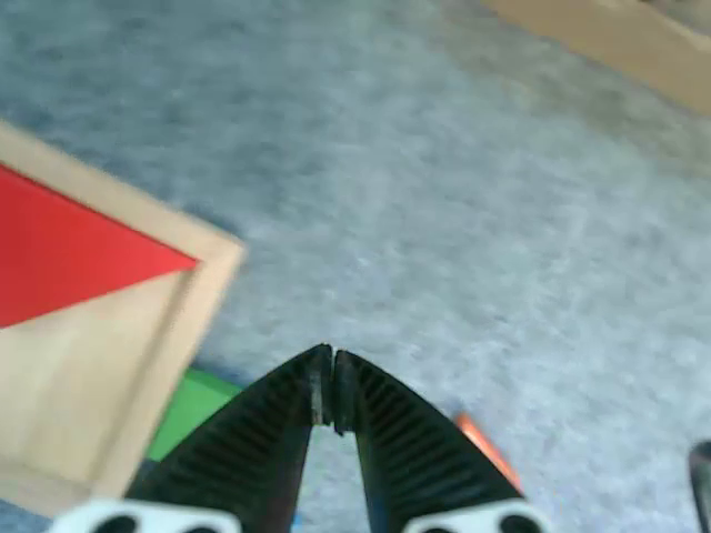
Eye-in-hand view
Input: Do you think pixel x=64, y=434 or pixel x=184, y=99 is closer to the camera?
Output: pixel x=184, y=99
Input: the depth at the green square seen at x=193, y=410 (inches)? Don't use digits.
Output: seven inches
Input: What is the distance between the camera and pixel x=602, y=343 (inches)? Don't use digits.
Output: seven inches
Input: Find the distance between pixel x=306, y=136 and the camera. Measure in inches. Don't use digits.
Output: six inches
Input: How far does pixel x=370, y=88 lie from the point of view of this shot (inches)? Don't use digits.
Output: six inches
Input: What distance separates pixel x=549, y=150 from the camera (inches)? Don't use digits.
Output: seven inches
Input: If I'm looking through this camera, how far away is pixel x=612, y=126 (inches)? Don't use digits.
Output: seven inches
